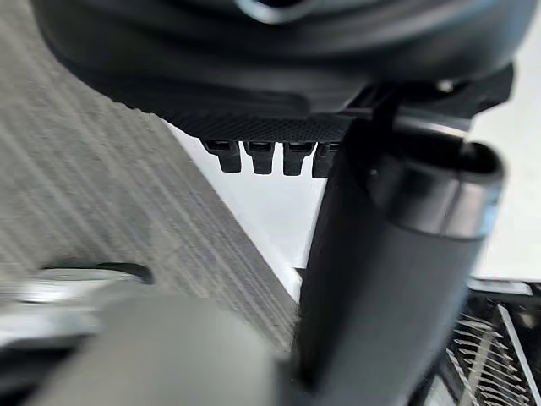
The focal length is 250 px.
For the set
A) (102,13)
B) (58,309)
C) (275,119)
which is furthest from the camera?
(58,309)

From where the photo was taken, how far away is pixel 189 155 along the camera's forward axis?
628mm

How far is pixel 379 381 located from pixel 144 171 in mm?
634

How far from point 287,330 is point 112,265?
0.472 m

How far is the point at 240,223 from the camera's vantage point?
67.0cm

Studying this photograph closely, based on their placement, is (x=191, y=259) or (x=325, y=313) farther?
(x=191, y=259)

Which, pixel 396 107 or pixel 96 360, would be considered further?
pixel 96 360

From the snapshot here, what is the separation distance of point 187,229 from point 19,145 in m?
0.348

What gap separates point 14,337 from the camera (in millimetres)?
91

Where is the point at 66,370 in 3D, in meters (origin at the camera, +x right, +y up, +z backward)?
(-0.069, -0.050, -0.079)

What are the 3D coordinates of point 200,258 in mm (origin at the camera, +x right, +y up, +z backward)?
(-199, -106, -612)

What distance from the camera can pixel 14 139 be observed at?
0.465 metres

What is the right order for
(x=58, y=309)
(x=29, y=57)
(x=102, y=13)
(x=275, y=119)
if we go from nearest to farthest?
(x=102, y=13), (x=275, y=119), (x=58, y=309), (x=29, y=57)

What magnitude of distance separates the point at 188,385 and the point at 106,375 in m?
0.026

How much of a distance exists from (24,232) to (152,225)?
215 millimetres

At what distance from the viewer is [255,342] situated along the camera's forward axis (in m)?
0.090

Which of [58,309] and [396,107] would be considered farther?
[58,309]

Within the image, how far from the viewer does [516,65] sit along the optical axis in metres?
0.178

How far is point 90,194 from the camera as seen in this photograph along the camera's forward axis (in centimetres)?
51.7

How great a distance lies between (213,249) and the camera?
63.2 cm

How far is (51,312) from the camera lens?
0.353ft

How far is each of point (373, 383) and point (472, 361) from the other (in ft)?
1.505

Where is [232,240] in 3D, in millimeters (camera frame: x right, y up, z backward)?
(-133, -68, -662)
